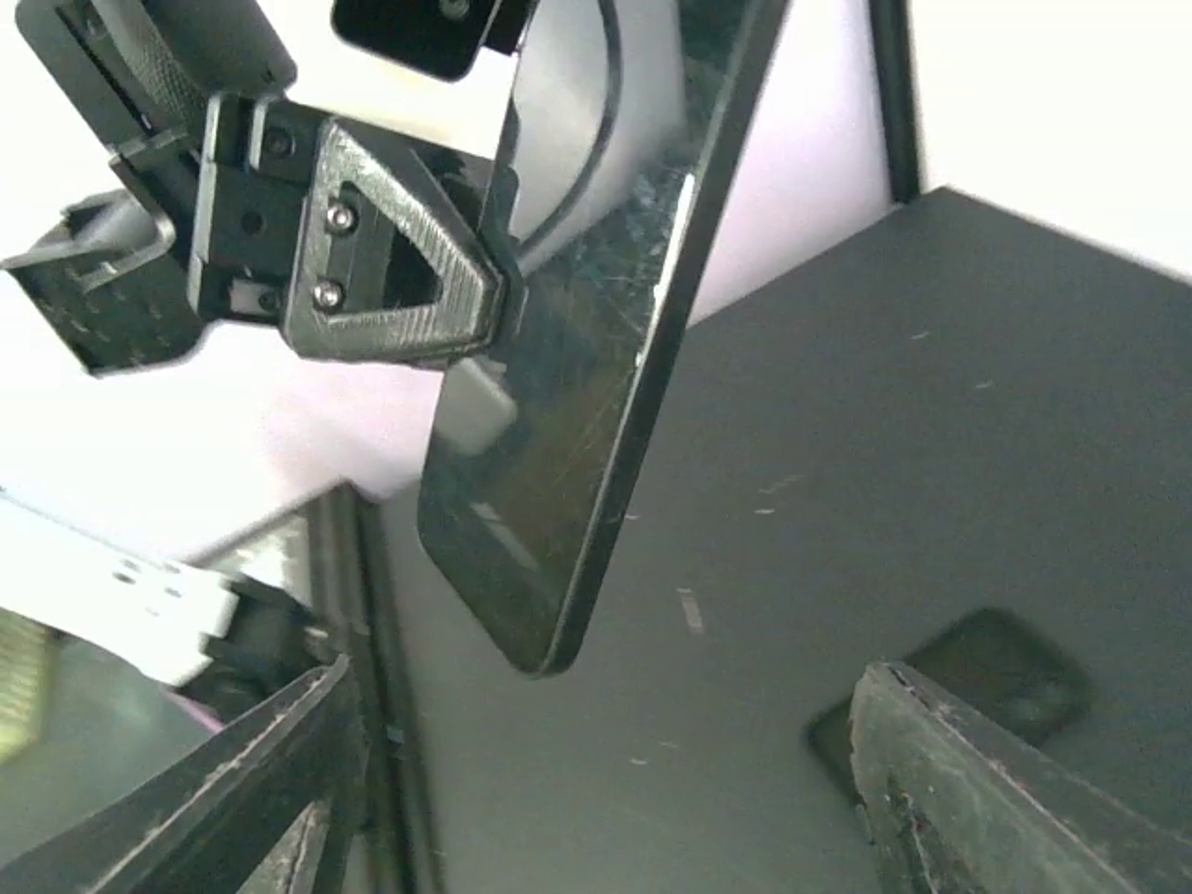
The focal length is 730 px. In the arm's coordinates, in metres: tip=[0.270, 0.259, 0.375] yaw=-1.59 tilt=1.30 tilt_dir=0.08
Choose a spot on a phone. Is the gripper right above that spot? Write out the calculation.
Phone: at (559, 429)
Where the gripper would land: below the image
Error right in the image ≈ -0.010 m
Error up in the image ≈ 0.061 m
Image right, in the arm's axes = (cos(yaw), sin(yaw)) = (cos(-1.59), sin(-1.59)) = (-0.019, -1.000)
Image up, in the arm's axes = (-sin(yaw), cos(yaw)) = (1.000, -0.019)
Move = error right · image right + error up · image up = -0.010 · (-0.019, -1.000) + 0.061 · (1.000, -0.019) = (0.061, 0.009) m
Target = tip + move = (0.270, 0.259) + (0.061, 0.009) = (0.331, 0.268) m
Distance to move = √(0.061² + 0.009²) = 0.062 m
Lined up (within 0.02 m)? 0.062 ≥ 0.02, so no
